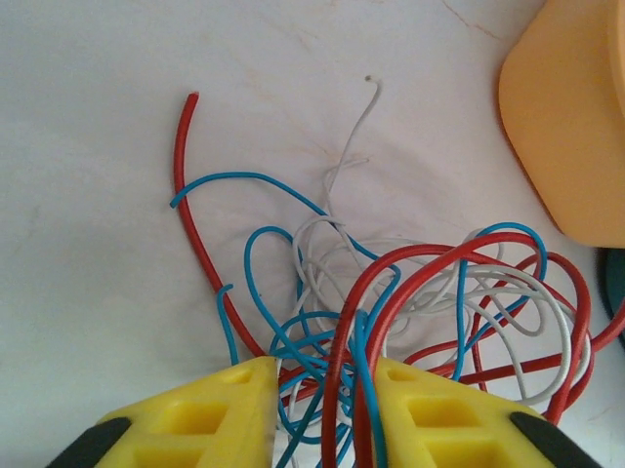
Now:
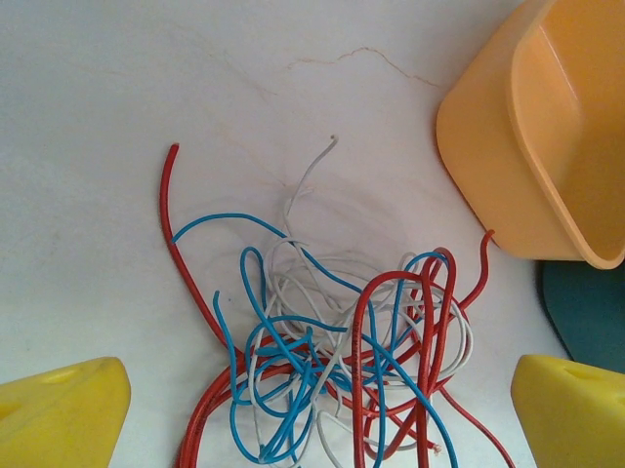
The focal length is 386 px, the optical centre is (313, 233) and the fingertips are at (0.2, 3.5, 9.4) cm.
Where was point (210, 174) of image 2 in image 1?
[236, 133]
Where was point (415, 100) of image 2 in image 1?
[475, 55]
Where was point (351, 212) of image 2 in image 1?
[401, 186]
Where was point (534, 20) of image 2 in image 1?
out of view
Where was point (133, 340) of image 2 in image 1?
[136, 348]
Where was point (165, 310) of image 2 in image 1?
[176, 301]
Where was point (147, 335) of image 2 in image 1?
[155, 339]
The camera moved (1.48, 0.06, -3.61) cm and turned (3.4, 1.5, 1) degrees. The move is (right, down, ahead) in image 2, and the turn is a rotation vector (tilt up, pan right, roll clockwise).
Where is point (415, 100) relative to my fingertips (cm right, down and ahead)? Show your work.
Same point in image 1: (475, 55)
Lens distortion: small
Corrected for the turn = (475, 55) rotated by (-3.4, -1.5, -1) degrees = (457, 81)
Shift in x = 457 - 415 = 42 px
Pixels from centre = 457 - 313 = 144 px
Depth = (focal length * move right - pixels from centre * move ahead) / shift = (386 * 1.48 - 144 * (-3.61)) / 42 = (571.28 - (-519.84)) / 42 = 1091.12 / 42 = 26.0 cm
Right of the camera = (x - centre x) * depth / focal length = (415 - 313) * 26.0 / 386 = 6.9 cm
Down from the camera = (y - centre y) * depth / focal length = (100 - 233) * 26.0 / 386 = -9.0 cm
From the fingertips = (right, down, depth) - fingertips = (6.9, -9.0, 26.0) - (0.2, 3.5, 9.4) = (6.7, -12.5, 16.6) cm
Would the fingertips close on that exact spot? no
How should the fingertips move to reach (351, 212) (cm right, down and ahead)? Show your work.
Same point in image 1: (401, 186)
Lens distortion: small
Corrected for the turn = (401, 186) rotated by (-3.4, -1.5, -1) degrees = (389, 208)
Shift in x = 389 - 351 = 38 px
Pixels from centre = 389 - 313 = 76 px
Depth = (focal length * move right - pixels from centre * move ahead) / shift = (386 * 1.48 - 76 * (-3.61)) / 38 = (571.28 - (-274.36)) / 38 = 845.64 / 38 = 22.3 cm
Right of the camera = (x - centre x) * depth / focal length = (351 - 313) * 22.3 / 386 = 2.2 cm
Down from the camera = (y - centre y) * depth / focal length = (212 - 233) * 22.3 / 386 = -1.2 cm
From the fingertips = (right, down, depth) - fingertips = (2.2, -1.2, 22.3) - (0.2, 3.5, 9.4) = (2.0, -4.7, 12.9) cm
Would the fingertips close on that exact spot? no
